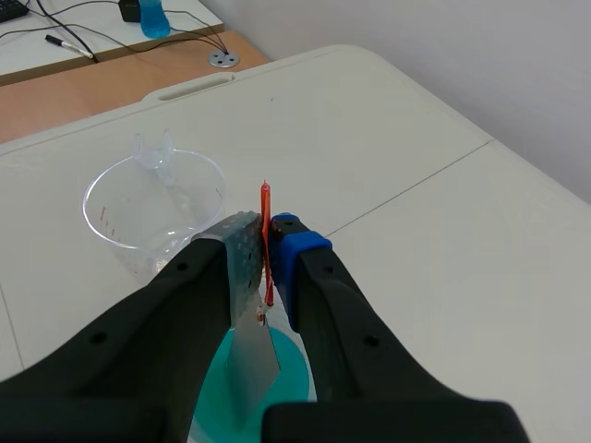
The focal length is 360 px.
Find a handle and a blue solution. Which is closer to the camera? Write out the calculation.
Handle: pixel (198, 85), depth: about 48.3 cm
Blue solution: pixel (154, 23), depth: about 88.7 cm
Compare the depths: 48.3 < 88.7
Closer: handle
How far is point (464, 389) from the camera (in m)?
0.287
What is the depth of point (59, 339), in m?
0.276
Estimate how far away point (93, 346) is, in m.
0.061
